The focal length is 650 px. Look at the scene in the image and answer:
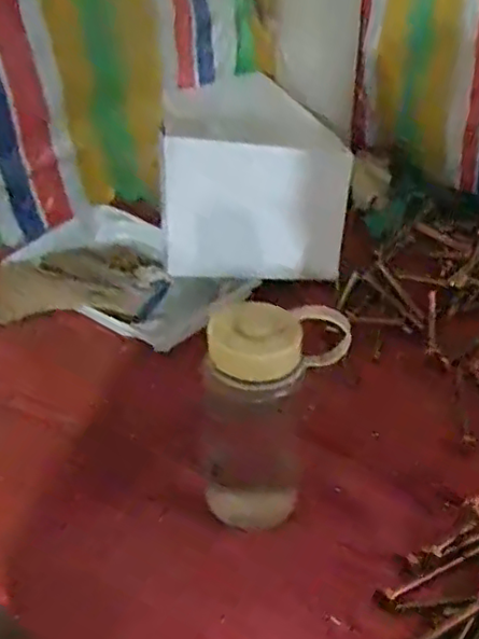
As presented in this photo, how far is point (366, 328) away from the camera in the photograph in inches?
24.65

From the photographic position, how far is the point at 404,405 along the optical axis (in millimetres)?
541

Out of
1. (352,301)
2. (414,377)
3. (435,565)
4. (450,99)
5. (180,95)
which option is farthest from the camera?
(180,95)

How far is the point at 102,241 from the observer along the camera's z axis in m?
0.823

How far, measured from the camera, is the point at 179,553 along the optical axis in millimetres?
381

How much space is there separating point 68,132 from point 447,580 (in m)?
0.630

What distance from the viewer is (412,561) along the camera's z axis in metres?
0.439

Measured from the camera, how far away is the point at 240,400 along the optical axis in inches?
16.26

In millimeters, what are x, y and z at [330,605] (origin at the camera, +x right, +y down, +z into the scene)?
(61, 195, 409)

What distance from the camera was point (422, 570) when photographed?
1.424 ft

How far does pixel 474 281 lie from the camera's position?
66.6 cm

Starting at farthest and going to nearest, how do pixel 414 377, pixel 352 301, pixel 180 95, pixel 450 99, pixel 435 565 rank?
1. pixel 180 95
2. pixel 450 99
3. pixel 352 301
4. pixel 414 377
5. pixel 435 565

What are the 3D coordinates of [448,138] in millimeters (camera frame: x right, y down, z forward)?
(251, -205, 793)

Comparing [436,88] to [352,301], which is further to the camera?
[436,88]

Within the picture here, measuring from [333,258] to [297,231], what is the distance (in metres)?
0.051

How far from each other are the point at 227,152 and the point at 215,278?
0.129 meters

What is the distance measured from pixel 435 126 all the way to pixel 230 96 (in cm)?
25.6

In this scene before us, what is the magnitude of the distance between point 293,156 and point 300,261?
0.344 feet

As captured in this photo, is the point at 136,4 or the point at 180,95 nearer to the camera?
the point at 136,4

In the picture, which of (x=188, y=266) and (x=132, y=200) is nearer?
(x=188, y=266)

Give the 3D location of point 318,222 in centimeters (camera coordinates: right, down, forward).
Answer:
(8.5, -9.2, 69.3)

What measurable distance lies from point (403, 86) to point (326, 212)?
0.801 ft

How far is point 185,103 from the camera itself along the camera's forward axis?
87.7cm
